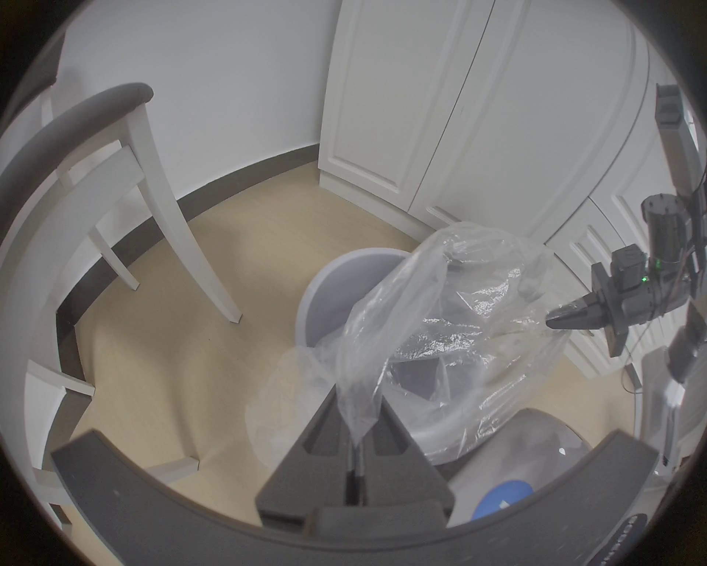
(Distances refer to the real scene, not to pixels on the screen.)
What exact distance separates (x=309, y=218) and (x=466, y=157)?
51.7 cm

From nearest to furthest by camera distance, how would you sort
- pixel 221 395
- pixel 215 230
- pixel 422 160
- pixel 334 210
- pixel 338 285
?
1. pixel 338 285
2. pixel 221 395
3. pixel 422 160
4. pixel 215 230
5. pixel 334 210

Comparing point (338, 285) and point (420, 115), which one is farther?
point (420, 115)

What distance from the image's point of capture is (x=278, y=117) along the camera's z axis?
56.0 centimetres

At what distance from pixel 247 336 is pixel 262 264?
20.6 cm

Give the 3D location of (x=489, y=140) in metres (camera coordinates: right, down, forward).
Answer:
(0.331, -0.348, 0.325)

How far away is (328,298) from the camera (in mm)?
244

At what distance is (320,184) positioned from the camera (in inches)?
29.61

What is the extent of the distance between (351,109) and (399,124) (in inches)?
6.54

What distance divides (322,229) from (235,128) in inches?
18.70

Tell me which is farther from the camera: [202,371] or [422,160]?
[422,160]

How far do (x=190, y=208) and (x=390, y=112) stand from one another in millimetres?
707

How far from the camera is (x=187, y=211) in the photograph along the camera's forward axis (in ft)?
1.644

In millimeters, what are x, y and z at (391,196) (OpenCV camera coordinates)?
(130, -293, 597)

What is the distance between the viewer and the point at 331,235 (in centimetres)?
60.3

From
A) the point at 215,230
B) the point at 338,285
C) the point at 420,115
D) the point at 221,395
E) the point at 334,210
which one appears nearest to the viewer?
the point at 338,285

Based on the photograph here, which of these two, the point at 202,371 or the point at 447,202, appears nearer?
the point at 202,371

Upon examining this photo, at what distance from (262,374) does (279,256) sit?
0.316 meters

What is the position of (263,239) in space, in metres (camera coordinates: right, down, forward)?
(-0.273, -0.136, 0.541)

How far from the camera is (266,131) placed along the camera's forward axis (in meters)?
0.564

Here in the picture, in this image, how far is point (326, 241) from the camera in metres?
0.582

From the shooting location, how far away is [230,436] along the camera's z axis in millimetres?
261

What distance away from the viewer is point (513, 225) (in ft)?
1.375
